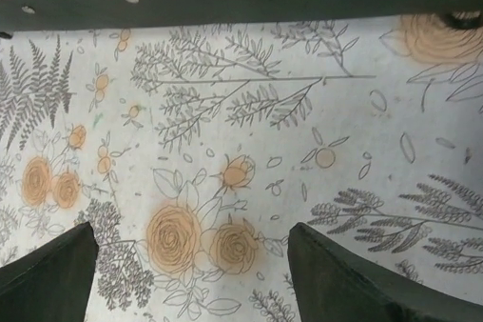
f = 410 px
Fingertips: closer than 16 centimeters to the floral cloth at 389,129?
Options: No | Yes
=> Yes
